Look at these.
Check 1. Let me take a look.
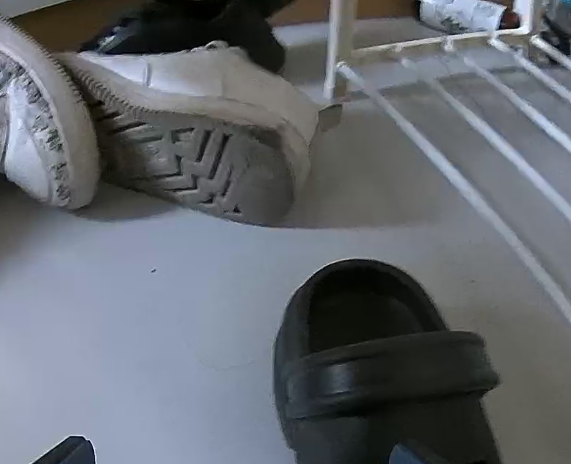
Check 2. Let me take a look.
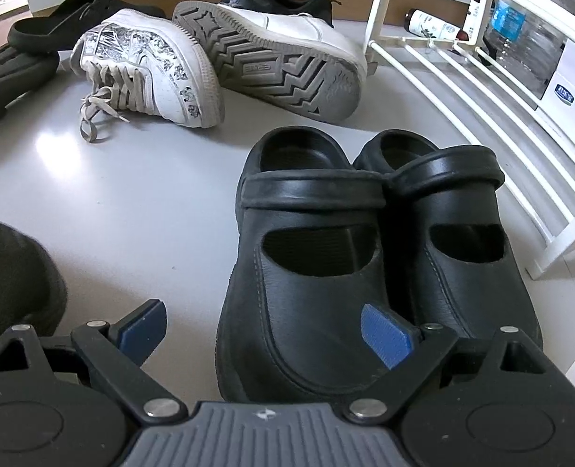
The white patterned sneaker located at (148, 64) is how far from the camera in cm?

Looks like 33.3 cm.

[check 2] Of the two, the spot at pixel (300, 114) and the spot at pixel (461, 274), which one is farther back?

The spot at pixel (300, 114) lies farther out.

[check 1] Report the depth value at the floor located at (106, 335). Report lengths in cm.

It's roughly 35.2 cm from the lens.

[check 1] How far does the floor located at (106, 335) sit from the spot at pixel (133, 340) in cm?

They're about 2.0 cm apart.

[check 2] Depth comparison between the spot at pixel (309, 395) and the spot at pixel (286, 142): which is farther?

the spot at pixel (286, 142)

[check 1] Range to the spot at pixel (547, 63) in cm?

That's 58.9 cm.

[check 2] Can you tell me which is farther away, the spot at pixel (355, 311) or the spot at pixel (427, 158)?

The spot at pixel (427, 158) lies farther out.

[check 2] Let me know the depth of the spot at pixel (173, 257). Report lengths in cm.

I'd estimate 28.7 cm.

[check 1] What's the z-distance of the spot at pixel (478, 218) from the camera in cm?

41.5 cm, roughly.

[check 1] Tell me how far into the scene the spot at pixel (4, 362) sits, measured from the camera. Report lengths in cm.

Approximately 33.9 cm.

